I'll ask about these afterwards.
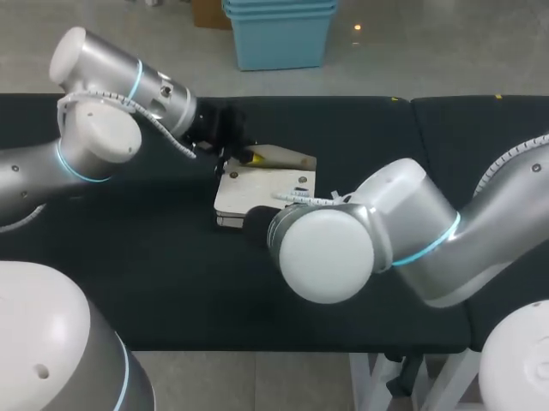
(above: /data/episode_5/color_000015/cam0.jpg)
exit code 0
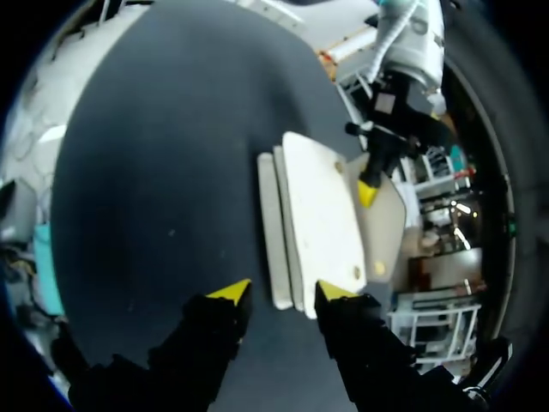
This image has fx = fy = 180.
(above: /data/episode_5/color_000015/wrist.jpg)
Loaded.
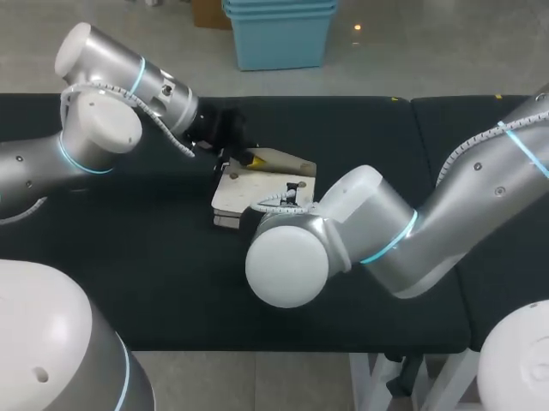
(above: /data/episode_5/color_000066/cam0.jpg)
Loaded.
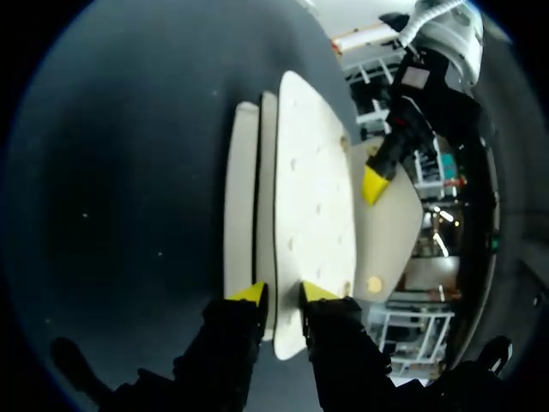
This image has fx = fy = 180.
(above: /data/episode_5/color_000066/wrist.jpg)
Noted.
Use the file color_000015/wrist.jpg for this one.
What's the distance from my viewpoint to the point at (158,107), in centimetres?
~14.6 cm
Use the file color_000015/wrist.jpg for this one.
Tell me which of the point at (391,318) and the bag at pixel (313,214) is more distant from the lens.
The point at (391,318)
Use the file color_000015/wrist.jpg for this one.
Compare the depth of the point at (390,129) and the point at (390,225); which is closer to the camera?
The point at (390,129)
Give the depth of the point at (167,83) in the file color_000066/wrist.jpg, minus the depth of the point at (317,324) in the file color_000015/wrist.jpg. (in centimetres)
-15.1 cm
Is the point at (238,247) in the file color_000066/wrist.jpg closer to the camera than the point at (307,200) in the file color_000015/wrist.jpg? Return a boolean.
True
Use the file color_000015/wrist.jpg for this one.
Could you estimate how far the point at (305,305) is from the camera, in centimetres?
~15.8 cm
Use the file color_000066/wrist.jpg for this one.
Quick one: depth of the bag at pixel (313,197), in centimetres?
~12.6 cm
